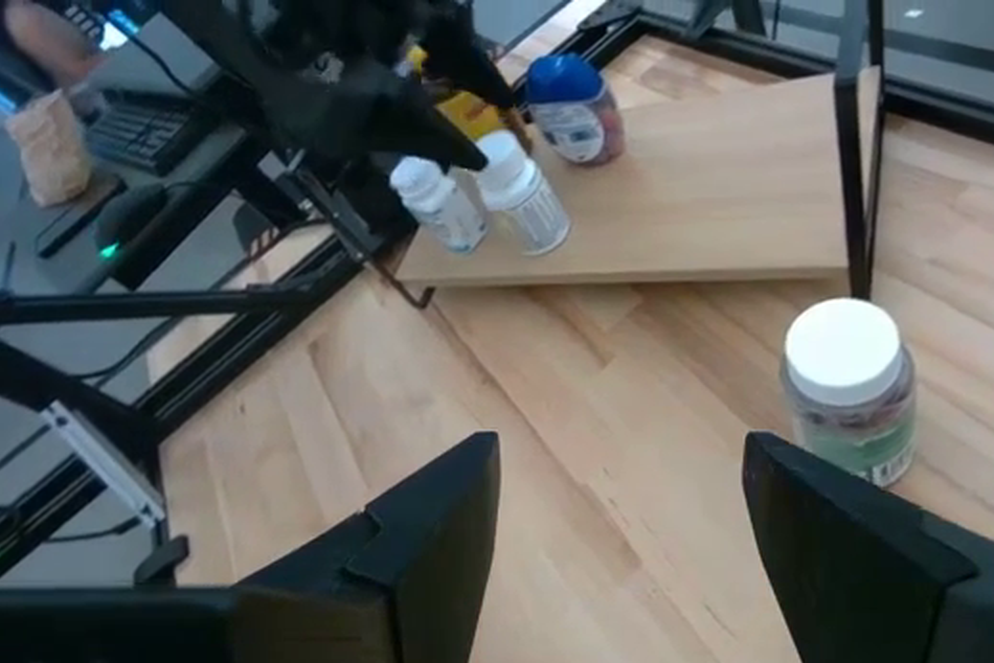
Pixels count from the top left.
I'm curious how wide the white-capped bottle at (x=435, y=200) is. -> Approximately 44 mm
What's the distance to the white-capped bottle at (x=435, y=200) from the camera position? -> Approximately 518 mm
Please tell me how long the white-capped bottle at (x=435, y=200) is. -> Approximately 94 mm
